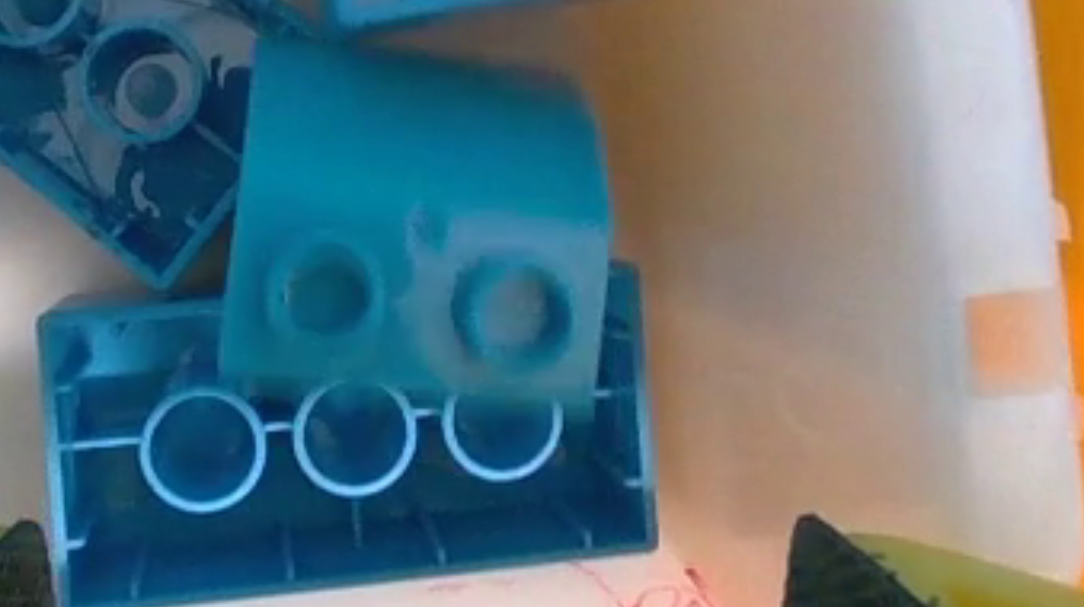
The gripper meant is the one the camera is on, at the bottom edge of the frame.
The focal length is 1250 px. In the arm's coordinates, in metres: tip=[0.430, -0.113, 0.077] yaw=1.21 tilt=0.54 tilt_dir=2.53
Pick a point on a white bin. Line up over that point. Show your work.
White bin: pixel (839, 14)
Going straight down, the gripper lands at: (376, 502)
Error right in the picture ≈ 0.032 m
Error up in the picture ≈ 0.044 m
Picture right, in the arm's axes = (cos(yaw), sin(yaw)) = (cos(1.21), sin(1.21)) = (0.353, 0.936)
Picture up, in the arm's axes = (-sin(yaw), cos(yaw)) = (-0.936, 0.353)
Move = error right × picture right + error up × picture up = 0.032 × (0.353, 0.936) + 0.044 × (-0.936, 0.353) = (-0.030, 0.045) m
New position = tip + move = (0.430, -0.113) + (-0.030, 0.045) = (0.400, -0.068) m
Distance to move = √((-0.030)² + 0.045²) = 0.054 m
Lined up to begin with (within 0.02 m)? 0.054 ≥ 0.02, so no
